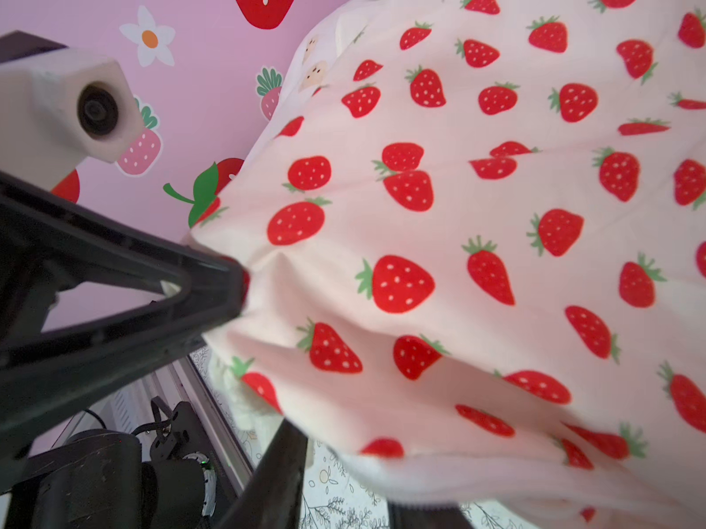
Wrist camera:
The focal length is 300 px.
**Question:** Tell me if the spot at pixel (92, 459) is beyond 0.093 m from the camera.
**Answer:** yes

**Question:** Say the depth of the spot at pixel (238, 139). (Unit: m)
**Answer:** 0.493

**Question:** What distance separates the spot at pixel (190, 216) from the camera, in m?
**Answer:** 0.494

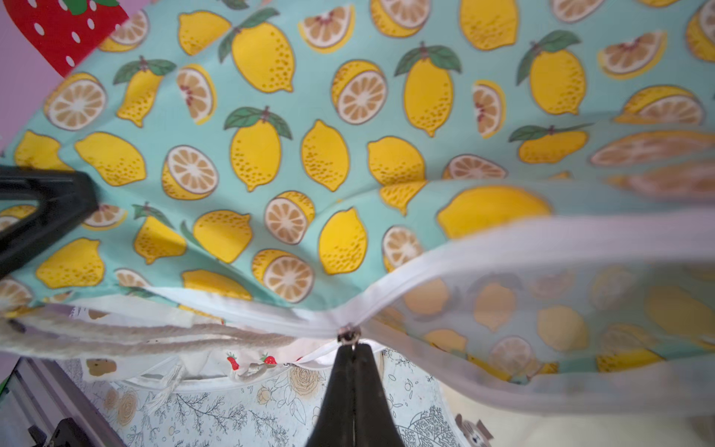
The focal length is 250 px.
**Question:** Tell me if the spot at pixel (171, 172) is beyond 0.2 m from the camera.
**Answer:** no

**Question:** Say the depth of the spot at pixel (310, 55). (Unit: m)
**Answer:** 0.105

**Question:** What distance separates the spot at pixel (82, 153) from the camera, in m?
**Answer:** 0.095

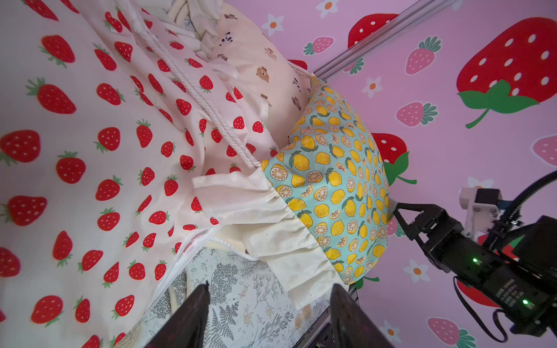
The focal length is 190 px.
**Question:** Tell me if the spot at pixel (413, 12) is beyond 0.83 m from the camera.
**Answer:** no

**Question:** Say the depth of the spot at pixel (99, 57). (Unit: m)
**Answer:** 0.154

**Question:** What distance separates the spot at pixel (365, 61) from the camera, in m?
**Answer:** 0.639

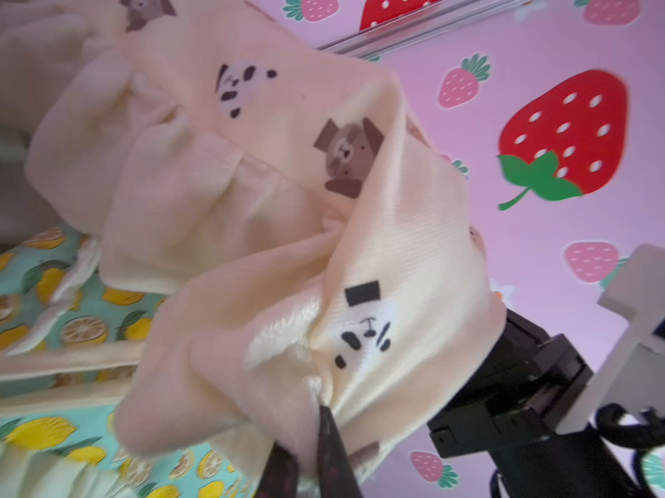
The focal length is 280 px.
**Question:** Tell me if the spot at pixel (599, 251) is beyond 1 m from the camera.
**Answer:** no

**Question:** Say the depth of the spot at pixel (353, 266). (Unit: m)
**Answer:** 0.089

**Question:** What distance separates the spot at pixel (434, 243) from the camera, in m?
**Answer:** 0.105

